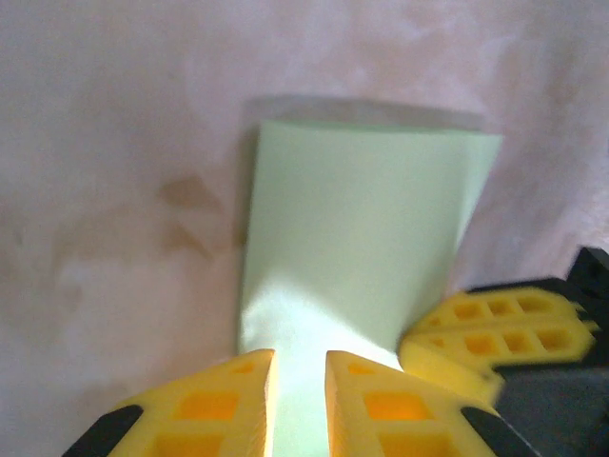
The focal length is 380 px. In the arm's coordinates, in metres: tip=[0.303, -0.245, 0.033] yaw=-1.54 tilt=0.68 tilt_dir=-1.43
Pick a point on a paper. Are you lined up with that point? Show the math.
Paper: pixel (363, 209)
Where the gripper would land if lowered straight down: (267, 338)
Error right in the image ≈ 0.034 m
Error up in the image ≈ 0.031 m
Image right, in the arm's axes = (cos(yaw), sin(yaw)) = (cos(-1.54), sin(-1.54)) = (0.031, -1.000)
Image up, in the arm's axes = (-sin(yaw), cos(yaw)) = (1.000, 0.031)
Move = error right × image right + error up × image up = 0.034 × (0.031, -1.000) + 0.031 × (1.000, 0.031) = (0.032, -0.033) m
Goal = tip + move = (0.303, -0.245) + (0.032, -0.033) = (0.335, -0.278) m
Length of the move = √(0.032² + (-0.033)²) = 0.046 m
Lined up (within 0.02 m)? 0.046 ≥ 0.02, so no
